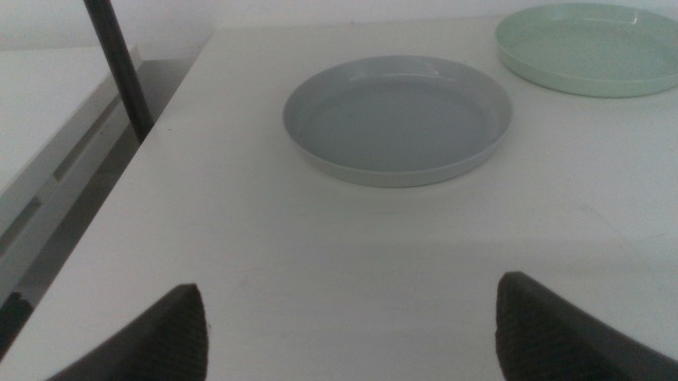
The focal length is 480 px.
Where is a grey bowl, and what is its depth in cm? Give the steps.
Pixel: (397, 119)
Opposite edges: (283, 121), (510, 121)
Apparent size = 510 - 283 = 227 px
True size ~ 18.5 cm
Depth = focal length * true size / apparent size = 480 * 18.5 / 227 = 39.1 cm
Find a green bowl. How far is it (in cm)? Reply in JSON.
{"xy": [593, 47], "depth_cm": 50.2}
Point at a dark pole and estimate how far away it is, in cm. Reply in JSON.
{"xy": [119, 69], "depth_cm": 40.6}
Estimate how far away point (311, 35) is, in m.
0.582
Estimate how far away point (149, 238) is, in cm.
32.3
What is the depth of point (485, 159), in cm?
36.0
